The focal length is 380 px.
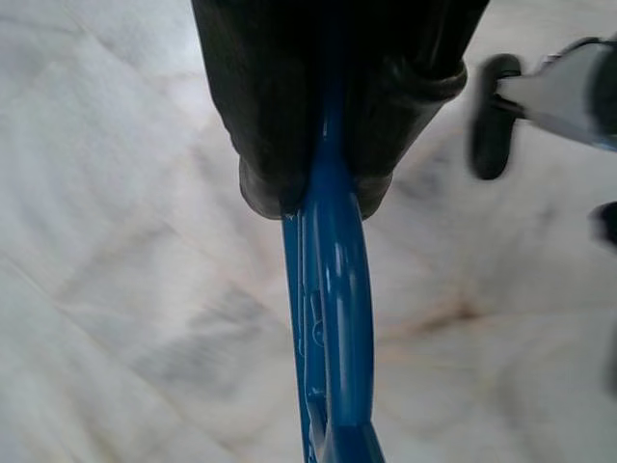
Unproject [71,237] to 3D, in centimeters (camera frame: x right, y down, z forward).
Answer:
(-40.2, 0.0, 64.9)

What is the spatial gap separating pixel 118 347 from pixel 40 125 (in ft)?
1.289

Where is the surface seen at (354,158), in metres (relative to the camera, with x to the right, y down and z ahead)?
(0.008, -0.014, 0.070)

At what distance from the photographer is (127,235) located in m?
0.644

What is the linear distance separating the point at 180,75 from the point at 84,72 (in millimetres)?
161

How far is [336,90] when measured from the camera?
63 millimetres

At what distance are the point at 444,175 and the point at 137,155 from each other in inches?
19.58

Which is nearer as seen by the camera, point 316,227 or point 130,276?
point 316,227

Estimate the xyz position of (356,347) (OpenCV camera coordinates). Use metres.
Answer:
(0.008, 0.018, 0.065)

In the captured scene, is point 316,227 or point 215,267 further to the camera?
point 215,267

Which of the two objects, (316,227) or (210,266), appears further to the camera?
(210,266)

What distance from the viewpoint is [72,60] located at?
62.4 cm

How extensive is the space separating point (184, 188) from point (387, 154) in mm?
607

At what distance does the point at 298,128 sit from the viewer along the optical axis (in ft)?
0.215

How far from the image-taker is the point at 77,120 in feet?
2.070

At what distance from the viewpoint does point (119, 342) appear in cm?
66.2

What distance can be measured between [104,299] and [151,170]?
0.770ft

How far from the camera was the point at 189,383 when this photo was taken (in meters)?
0.663

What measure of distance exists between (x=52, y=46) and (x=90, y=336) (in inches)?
19.05

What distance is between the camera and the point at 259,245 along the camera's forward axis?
0.637 metres

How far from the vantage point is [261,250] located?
63.7 cm
